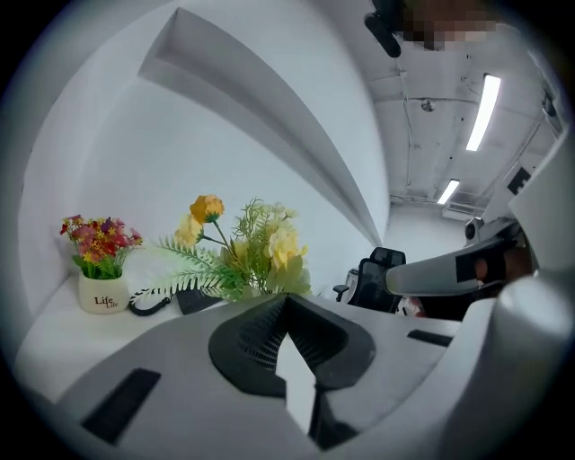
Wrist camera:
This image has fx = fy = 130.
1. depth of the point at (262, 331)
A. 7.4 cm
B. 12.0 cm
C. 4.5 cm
A
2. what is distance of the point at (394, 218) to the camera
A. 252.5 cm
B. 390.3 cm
B
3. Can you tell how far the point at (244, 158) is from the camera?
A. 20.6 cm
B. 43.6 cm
B
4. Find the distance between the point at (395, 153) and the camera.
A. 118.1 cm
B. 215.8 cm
B
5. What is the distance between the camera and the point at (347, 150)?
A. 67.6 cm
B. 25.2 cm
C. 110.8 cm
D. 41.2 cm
A
